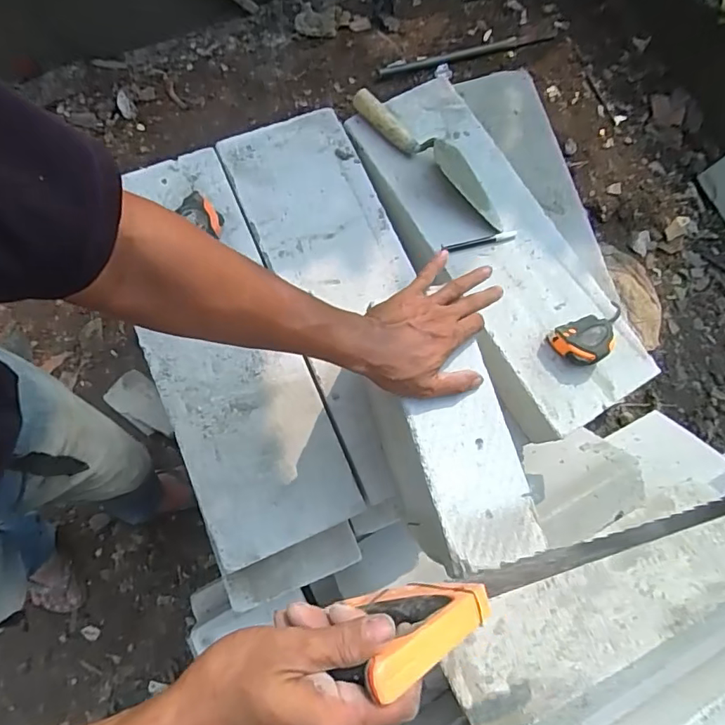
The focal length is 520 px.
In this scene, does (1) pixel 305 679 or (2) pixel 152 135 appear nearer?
(1) pixel 305 679

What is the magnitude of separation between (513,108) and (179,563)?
122.9cm

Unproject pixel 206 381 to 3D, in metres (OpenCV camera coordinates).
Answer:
(-0.216, 0.027, 0.717)

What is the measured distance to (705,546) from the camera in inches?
33.87

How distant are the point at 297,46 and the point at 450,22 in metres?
0.483

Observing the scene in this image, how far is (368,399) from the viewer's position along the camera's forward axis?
721 millimetres

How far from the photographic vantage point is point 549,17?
1622mm

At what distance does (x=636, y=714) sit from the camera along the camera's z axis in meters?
0.899

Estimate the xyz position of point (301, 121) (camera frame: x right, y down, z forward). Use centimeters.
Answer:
(-9.6, -37.8, 81.3)

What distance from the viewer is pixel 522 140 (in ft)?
3.490

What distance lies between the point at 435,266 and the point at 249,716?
0.421m

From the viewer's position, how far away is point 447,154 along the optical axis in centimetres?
79.7

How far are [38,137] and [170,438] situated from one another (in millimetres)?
1035

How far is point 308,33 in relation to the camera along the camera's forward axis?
59.96 inches

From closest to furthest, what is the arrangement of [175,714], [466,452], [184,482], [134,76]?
[175,714], [466,452], [184,482], [134,76]

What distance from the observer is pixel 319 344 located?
0.453 m

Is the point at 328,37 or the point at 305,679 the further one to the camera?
the point at 328,37

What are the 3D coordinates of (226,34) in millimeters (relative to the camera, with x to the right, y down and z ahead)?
(-389, -939, 1488)

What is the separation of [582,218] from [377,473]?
65.3 cm

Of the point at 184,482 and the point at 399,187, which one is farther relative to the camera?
the point at 184,482

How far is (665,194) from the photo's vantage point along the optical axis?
4.940ft

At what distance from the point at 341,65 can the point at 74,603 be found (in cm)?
156.6

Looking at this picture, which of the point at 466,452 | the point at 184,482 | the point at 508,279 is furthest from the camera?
the point at 184,482
